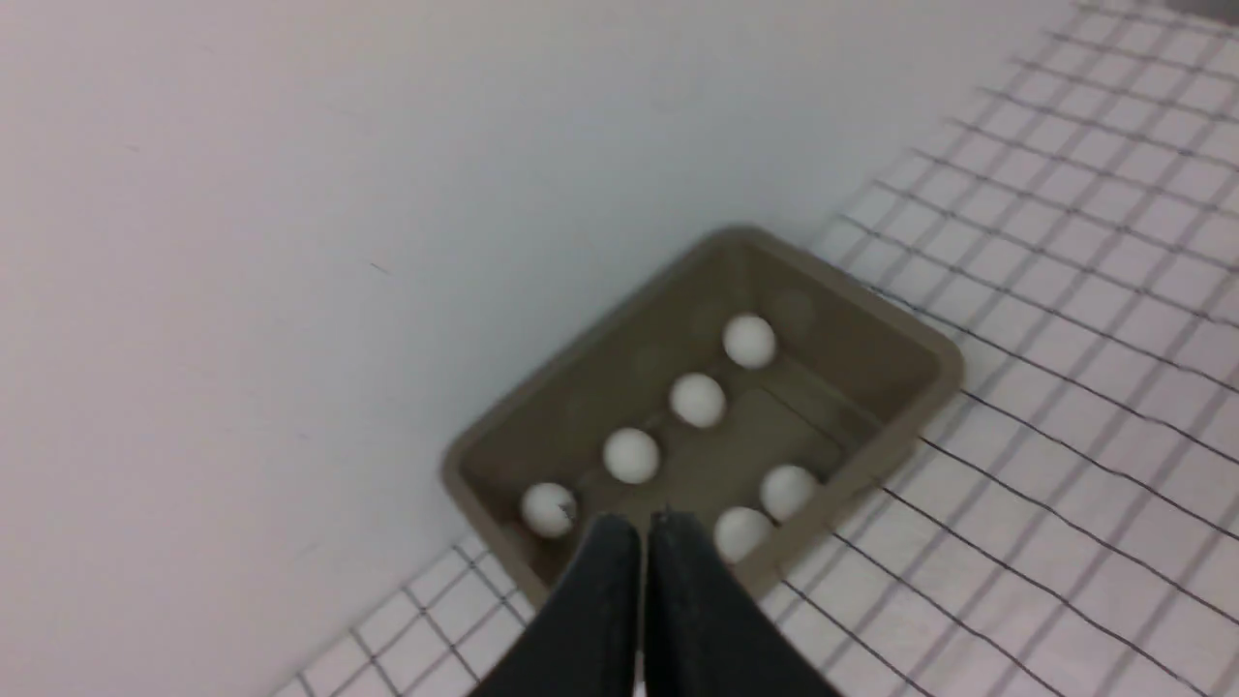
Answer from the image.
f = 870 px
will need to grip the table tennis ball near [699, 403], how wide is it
Around 4.1 cm.

